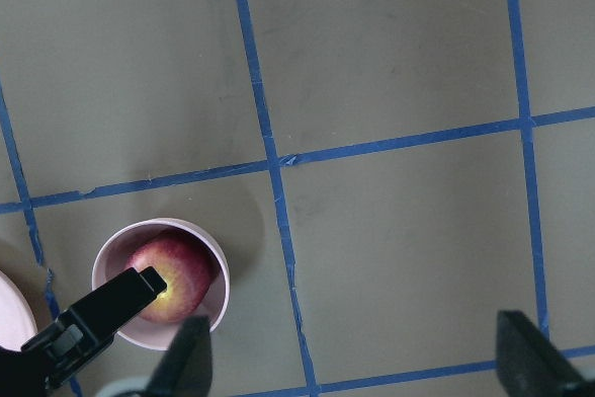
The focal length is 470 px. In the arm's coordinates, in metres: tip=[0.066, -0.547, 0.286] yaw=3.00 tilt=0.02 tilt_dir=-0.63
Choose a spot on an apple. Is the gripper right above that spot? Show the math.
Apple: pixel (177, 254)
Going straight down, the gripper lands at: (336, 188)
Error right in the image ≈ -0.136 m
Error up in the image ≈ -0.045 m
Image right, in the arm's axes = (cos(yaw), sin(yaw)) = (cos(3.00), sin(3.00)) = (-0.990, 0.141)
Image up, in the arm's axes = (-sin(yaw), cos(yaw)) = (-0.141, -0.990)
Move = error right × image right + error up × image up = -0.136 × (-0.990, 0.141) + (-0.045) × (-0.141, -0.990) = (0.141, 0.025) m
Goal = tip + move = (0.066, -0.547) + (0.141, 0.025) = (0.207, -0.522) m
Length of the move = √(0.141² + 0.025²) = 0.143 m
Lined up (within 0.02 m)? 0.143 ≥ 0.02, so no
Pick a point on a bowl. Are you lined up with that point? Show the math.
Bowl: pixel (150, 335)
Going straight down, the gripper lands at: (336, 188)
Error right in the image ≈ -0.167 m
Error up in the image ≈ -0.122 m
Image right, in the arm's axes = (cos(yaw), sin(yaw)) = (cos(3.00), sin(3.00)) = (-0.990, 0.141)
Image up, in the arm's axes = (-sin(yaw), cos(yaw)) = (-0.141, -0.990)
Move = error right × image right + error up × image up = -0.167 × (-0.990, 0.141) + (-0.122) × (-0.141, -0.990) = (0.183, 0.097) m
Goal = tip + move = (0.066, -0.547) + (0.183, 0.097) = (0.249, -0.450) m
Length of the move = √(0.183² + 0.097²) = 0.207 m
Lined up (within 0.02 m)? 0.207 ≥ 0.02, so no
